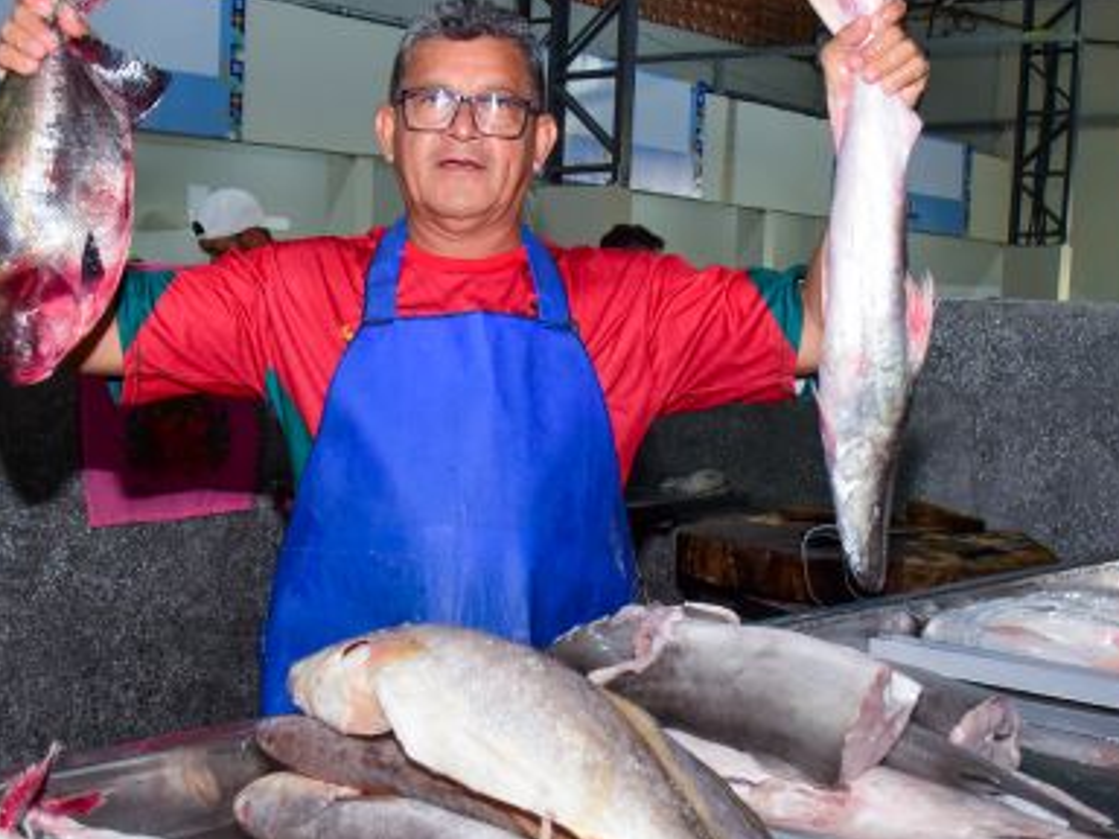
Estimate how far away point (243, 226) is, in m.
6.305
